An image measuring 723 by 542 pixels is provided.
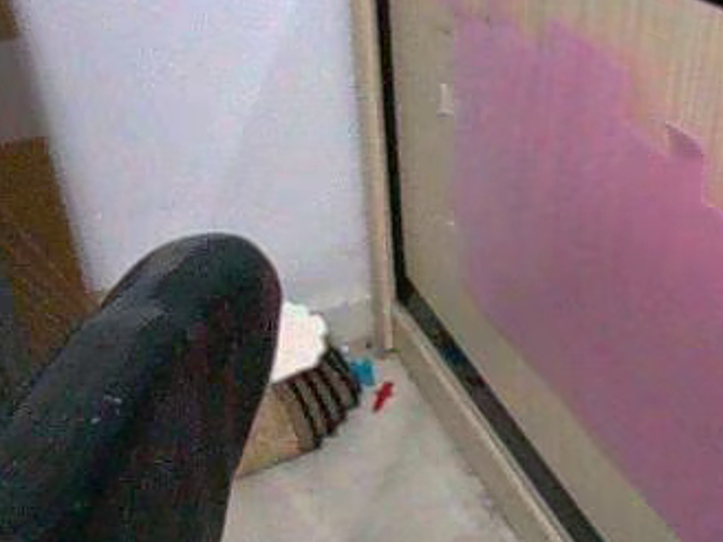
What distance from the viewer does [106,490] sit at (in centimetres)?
6.6

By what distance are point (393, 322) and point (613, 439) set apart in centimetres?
55.3

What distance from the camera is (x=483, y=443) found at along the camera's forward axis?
108.7 centimetres

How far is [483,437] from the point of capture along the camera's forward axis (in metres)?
1.083

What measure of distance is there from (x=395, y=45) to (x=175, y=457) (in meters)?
1.075

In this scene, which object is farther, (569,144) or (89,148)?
(89,148)

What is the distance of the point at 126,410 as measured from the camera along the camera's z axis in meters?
0.069

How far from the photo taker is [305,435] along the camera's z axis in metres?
1.165

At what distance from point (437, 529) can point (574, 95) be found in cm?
56.8

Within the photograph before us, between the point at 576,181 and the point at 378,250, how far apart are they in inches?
22.11

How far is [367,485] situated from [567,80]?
0.605 m

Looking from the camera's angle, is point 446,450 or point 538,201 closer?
point 538,201

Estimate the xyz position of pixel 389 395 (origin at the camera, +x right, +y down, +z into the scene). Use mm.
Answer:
(42, 174, 1268)

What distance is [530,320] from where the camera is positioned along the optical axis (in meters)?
0.920

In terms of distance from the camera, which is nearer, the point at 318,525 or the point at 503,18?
the point at 503,18

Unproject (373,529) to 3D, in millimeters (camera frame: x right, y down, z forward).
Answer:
(17, 305, 1077)

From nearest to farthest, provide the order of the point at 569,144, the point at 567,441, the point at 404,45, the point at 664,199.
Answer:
the point at 664,199
the point at 569,144
the point at 567,441
the point at 404,45

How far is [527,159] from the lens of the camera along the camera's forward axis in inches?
33.01

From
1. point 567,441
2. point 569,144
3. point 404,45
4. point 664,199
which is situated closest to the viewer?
point 664,199

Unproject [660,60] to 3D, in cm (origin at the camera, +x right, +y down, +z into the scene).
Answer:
(21.1, -14.9, 60.8)

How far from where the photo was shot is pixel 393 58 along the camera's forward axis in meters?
1.128

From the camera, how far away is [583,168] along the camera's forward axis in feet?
2.449

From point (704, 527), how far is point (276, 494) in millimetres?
580
